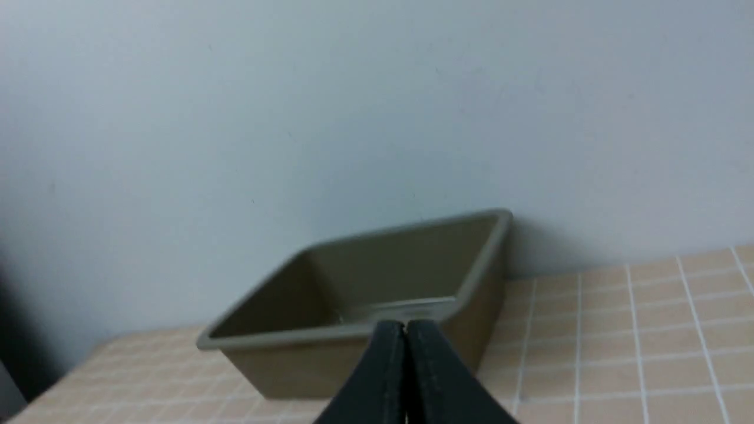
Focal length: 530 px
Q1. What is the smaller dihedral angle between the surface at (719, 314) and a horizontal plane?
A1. 0°

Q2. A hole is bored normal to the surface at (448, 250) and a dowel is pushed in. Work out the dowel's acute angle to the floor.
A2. 10°

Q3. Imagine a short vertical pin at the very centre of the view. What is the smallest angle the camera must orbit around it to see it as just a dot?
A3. 74°

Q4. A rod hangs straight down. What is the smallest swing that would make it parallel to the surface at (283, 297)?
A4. 10°

